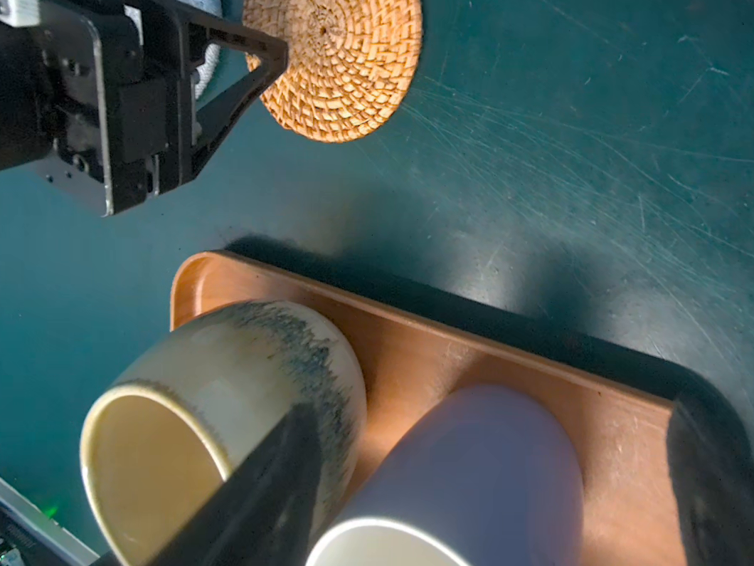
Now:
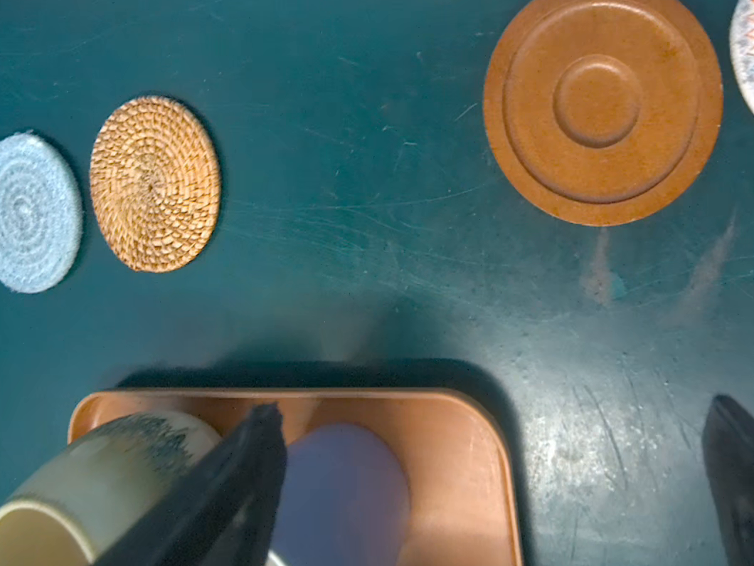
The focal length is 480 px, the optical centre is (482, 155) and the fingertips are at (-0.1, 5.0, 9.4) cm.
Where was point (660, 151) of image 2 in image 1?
out of view
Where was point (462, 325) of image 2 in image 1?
[718, 333]
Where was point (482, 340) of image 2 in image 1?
[744, 361]
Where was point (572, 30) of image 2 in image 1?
out of view
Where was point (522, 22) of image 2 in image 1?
out of view
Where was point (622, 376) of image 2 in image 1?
out of view
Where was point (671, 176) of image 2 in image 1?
out of view
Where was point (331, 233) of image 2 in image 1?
[556, 158]
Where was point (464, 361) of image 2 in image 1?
[705, 376]
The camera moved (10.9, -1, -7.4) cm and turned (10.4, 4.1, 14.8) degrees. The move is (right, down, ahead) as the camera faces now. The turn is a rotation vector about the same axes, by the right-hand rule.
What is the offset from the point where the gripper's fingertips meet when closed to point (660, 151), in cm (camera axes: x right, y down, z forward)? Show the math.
In image 1: out of view, so can't triangulate
Depth ≈ 22.1 cm
Right of the camera = (x − centre x) × depth ÷ focal length = (660 − 482) × 22.1 ÷ 480 = 8.2 cm
Down from the camera = (y − centre y) × depth ÷ focal length = (151 − 155) × 22.1 ÷ 480 = -0.2 cm
Offset = (right, down, depth) − fingertips = (8.2, -0.2, 22.1) − (-0.1, 5.0, 9.4) = (8.3, -5.2, 12.7) cm
Would closing now pinch that exact spot? no
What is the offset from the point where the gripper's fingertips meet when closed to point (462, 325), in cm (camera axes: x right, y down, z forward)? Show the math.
In image 1: (718, 333)
Lens distortion: small
With the camera's turn undone = (718, 333) rotated by (-10.4, -4.1, -14.8) degrees = (743, 363)
Disparity in x = 743 − 462 = 281 px
Pixels from centre = 743 − 482 = 261 px
Depth = (focal length × move right − pixels from centre × move ahead) ÷ disparity = (480 × 10.9 − 261 × (-7.4)) ÷ 281 = (5232 − (-1931.4)) ÷ 281 = 7163.4 ÷ 281 = 25.5 cm
Right of the camera ≈ -1.1 cm
Down from the camera ≈ 8.5 cm
Offset = (right, down, depth) − fingertips = (-1.1, 8.5, 25.5) − (-0.1, 5.0, 9.4) = (-1.0, 3.5, 16.1) cm
Would closing now pinch that exact spot? no
